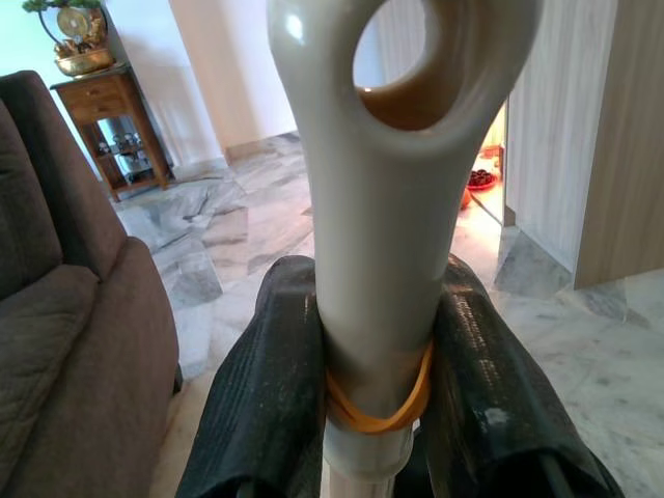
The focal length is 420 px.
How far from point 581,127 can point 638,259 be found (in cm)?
44.9

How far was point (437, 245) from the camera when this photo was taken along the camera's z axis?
0.200 feet

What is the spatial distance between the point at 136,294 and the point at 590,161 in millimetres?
1064

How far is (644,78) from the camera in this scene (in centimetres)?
88.3

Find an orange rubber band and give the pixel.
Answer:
[383, 423]

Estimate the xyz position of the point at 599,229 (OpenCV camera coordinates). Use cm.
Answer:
(67.5, -4.3, 109.0)

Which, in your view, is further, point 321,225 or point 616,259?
point 616,259

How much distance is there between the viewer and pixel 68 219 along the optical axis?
0.816 metres

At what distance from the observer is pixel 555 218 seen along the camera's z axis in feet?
3.948

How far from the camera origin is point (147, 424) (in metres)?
0.837

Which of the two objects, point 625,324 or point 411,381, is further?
point 625,324

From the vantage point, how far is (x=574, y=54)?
0.956 metres

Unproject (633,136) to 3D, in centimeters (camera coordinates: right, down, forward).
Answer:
(66.7, -24.8, 95.4)

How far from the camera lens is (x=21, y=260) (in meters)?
0.768

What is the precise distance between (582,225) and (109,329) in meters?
1.117

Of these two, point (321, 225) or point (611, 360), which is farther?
point (611, 360)

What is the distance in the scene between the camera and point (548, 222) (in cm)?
124.7

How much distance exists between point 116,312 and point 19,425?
1.027 ft
